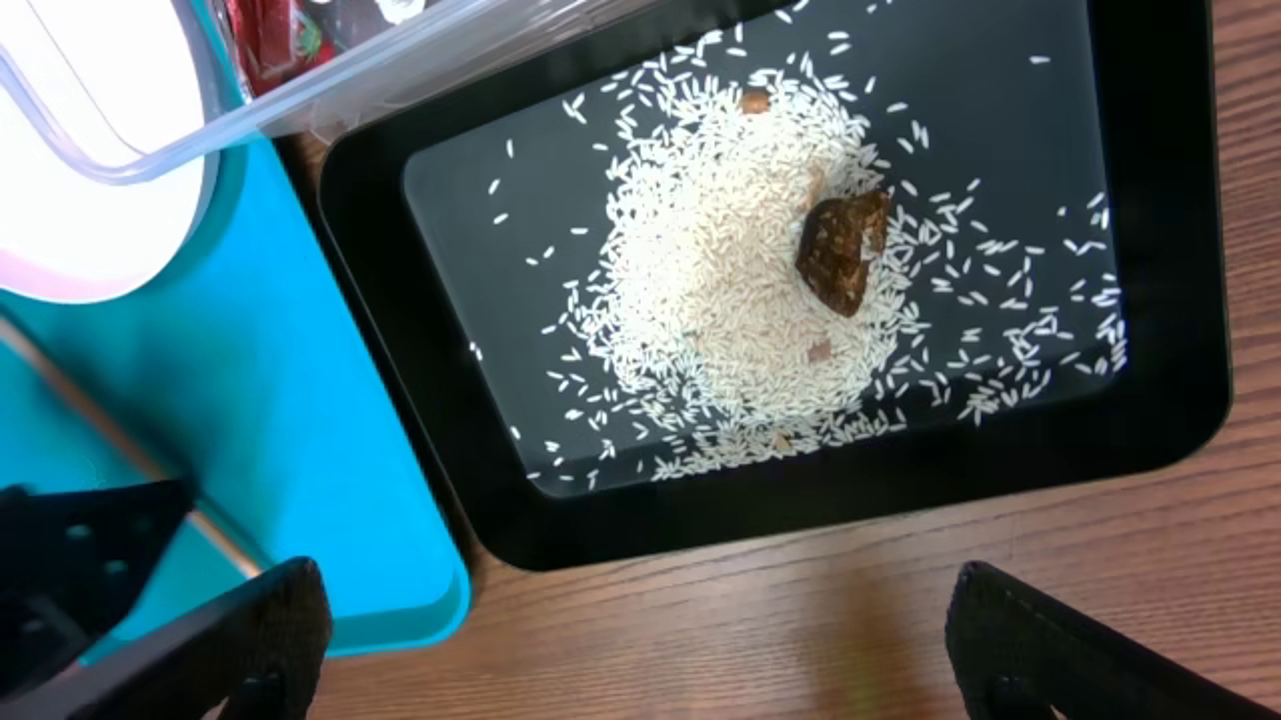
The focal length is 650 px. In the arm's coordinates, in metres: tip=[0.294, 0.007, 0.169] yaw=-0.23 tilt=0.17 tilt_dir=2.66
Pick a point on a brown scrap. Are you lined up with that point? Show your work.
Brown scrap: at (845, 247)
Where the gripper would land: (710, 282)
Offset right in the picture ≈ 0.046 m
Offset up in the picture ≈ 0.021 m
Picture right, in the arm's axes = (cos(yaw), sin(yaw)) = (cos(-0.23), sin(-0.23)) = (0.974, -0.228)
Picture up, in the arm's axes = (-sin(yaw), cos(yaw)) = (0.228, 0.974)
Move = offset right × picture right + offset up × picture up = 0.046 × (0.974, -0.228) + 0.021 × (0.228, 0.974) = (0.050, 0.010) m
Goal = tip + move = (0.294, 0.007) + (0.050, 0.010) = (0.344, 0.017) m
Length of the move = √(0.050² + 0.010²) = 0.051 m
Lined up (within 0.02 m)? 0.051 ≥ 0.02, so no
